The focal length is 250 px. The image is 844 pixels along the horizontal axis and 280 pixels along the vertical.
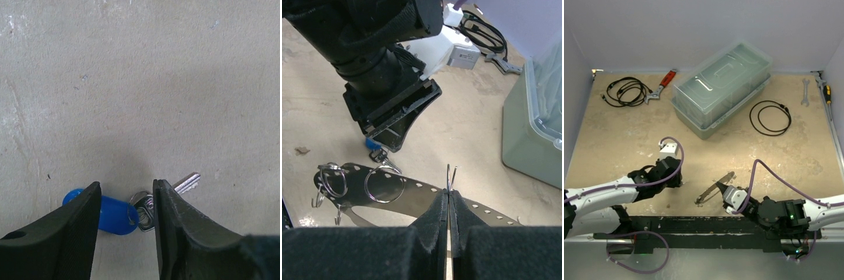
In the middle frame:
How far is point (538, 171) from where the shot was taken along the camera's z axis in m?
0.418

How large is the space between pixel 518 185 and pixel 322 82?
36.5 centimetres

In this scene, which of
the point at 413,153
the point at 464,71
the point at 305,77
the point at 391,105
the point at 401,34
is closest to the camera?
the point at 401,34

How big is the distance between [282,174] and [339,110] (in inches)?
4.95

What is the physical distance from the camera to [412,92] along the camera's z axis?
0.883 ft

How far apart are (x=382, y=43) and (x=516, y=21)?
732 mm

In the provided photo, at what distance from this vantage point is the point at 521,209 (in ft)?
1.291

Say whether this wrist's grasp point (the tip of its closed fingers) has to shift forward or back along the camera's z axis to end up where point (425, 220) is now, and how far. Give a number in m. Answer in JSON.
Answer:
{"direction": "back", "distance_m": 0.054}

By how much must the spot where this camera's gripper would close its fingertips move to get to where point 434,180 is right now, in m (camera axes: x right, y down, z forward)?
(0.003, 0.033, 0.227)

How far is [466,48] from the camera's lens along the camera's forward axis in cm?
27.2

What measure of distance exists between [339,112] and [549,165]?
34.2cm

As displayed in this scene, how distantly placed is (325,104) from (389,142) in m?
0.131

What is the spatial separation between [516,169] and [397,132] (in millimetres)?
229

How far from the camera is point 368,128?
0.282 metres

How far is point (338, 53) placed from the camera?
0.219 m

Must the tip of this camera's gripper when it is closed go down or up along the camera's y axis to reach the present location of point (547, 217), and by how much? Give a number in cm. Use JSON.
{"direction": "down", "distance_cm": 10.2}

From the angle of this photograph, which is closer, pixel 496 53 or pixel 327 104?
pixel 327 104

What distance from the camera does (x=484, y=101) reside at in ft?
1.767

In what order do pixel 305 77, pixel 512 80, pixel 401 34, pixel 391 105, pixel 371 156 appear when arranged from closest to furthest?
1. pixel 401 34
2. pixel 391 105
3. pixel 371 156
4. pixel 305 77
5. pixel 512 80

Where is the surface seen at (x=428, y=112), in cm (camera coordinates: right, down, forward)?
(1.2, -5.0, 46.0)

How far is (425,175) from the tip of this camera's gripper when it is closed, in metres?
0.231

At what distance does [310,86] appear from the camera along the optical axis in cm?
40.9

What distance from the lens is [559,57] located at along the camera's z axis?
379 millimetres

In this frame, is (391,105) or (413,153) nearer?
(391,105)

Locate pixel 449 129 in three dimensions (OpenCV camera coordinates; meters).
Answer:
(0.050, -0.018, 0.449)

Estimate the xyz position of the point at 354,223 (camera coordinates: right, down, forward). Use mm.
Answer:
(-78, 97, 306)

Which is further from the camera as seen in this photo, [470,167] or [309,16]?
[470,167]
